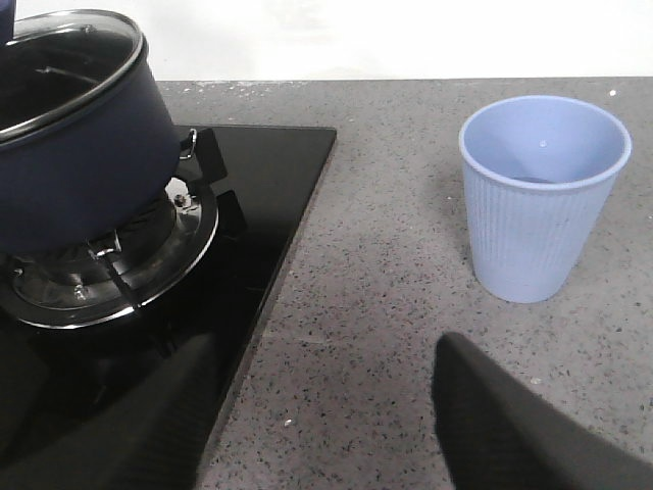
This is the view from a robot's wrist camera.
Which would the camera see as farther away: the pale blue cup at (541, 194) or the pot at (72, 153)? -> The pot.
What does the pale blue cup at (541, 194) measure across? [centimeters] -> Roughly 7.7cm.
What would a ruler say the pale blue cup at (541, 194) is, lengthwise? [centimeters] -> Roughly 11.6cm.
